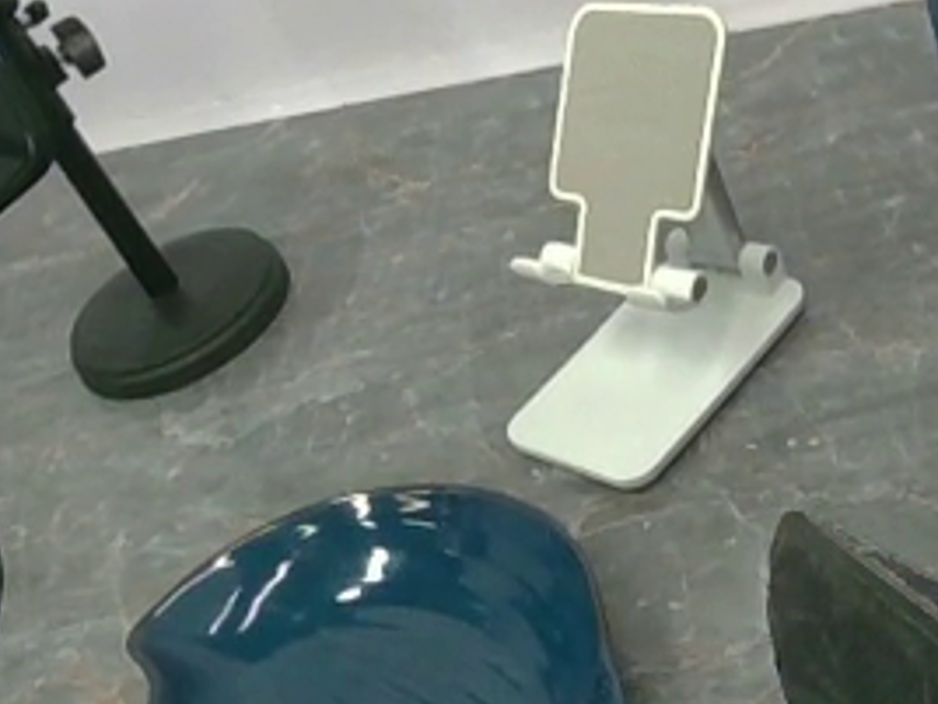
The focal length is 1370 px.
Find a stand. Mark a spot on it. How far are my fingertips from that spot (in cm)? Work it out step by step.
Where the fingertips would meet: pixel (378, 549), depth ≈ 14.9 cm
Stand: pixel (624, 169), depth ≈ 46.0 cm
Forward = object depth - fingertip depth = 46.0 - 14.9 = 31.1 cm
Right of the fingertips ≈ 7.9 cm
Down from the fingertips ≈ -8.4 cm
Total distance = √(forward² + right² + down²) = √(31.1² + 7.9² + (-8.4)²) = 33.2 cm
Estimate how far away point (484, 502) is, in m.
0.435
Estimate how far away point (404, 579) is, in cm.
44.2
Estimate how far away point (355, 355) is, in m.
0.588
